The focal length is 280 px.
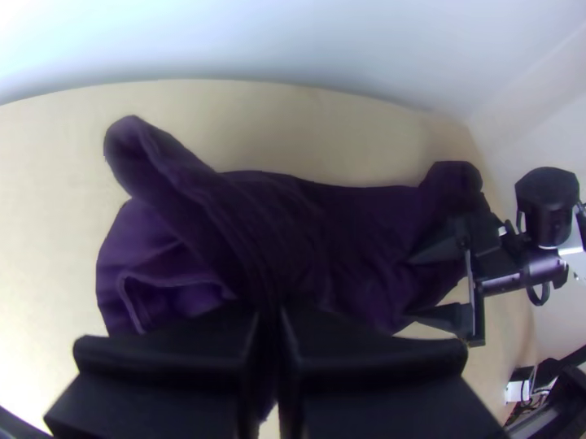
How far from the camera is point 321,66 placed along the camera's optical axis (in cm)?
48.3

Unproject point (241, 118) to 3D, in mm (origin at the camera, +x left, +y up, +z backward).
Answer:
(61, 123, -321)

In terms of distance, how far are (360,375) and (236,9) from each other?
43.9 cm

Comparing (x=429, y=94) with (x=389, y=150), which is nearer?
(x=389, y=150)

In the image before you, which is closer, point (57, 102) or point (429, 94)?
point (57, 102)

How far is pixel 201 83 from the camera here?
1.041ft

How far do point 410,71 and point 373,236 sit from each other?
467mm

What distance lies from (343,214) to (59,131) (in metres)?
0.338

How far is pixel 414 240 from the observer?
353 millimetres

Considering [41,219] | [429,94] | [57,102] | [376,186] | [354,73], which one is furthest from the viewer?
[429,94]

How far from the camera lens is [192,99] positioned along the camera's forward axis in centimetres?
30.0

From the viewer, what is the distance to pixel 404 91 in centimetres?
62.7

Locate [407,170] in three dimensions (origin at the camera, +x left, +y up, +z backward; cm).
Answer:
(-19.2, 8.2, -43.9)

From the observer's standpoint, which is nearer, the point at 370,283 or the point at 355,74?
the point at 370,283

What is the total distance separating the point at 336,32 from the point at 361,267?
392mm

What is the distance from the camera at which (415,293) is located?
1.051 feet

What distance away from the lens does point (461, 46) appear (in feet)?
1.608

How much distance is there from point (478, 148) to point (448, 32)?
382 millimetres

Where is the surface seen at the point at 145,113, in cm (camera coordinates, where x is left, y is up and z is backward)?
(16.2, 12.0, -26.5)

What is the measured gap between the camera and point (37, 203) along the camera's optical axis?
180 mm

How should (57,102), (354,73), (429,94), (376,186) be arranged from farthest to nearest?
1. (429,94)
2. (354,73)
3. (376,186)
4. (57,102)

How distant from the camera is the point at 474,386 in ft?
1.146

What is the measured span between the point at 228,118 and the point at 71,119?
0.187 meters
